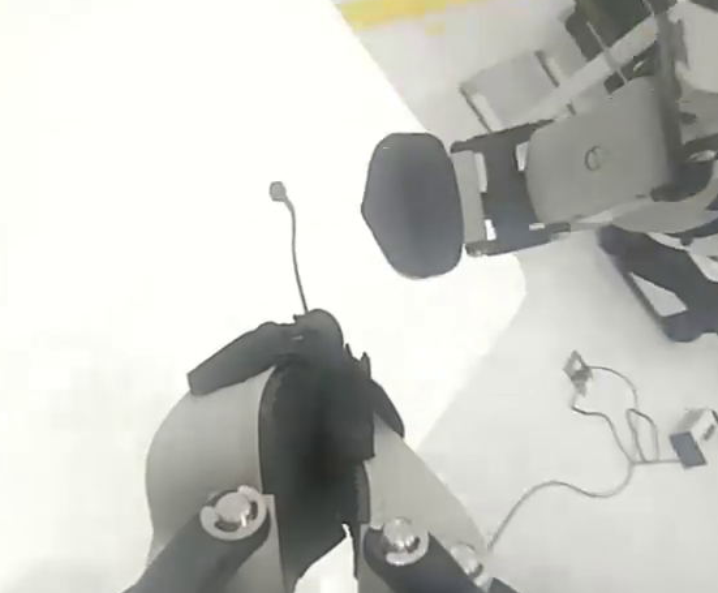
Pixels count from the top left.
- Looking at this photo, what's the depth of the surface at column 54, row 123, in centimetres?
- I'd say 39.1 centimetres.
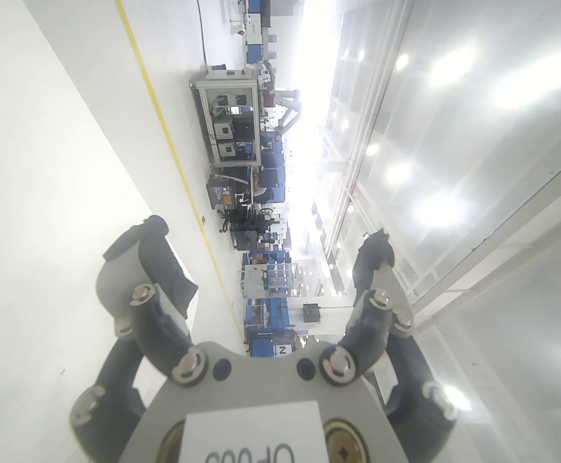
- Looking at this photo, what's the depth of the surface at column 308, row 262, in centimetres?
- I'd say 751.7 centimetres.
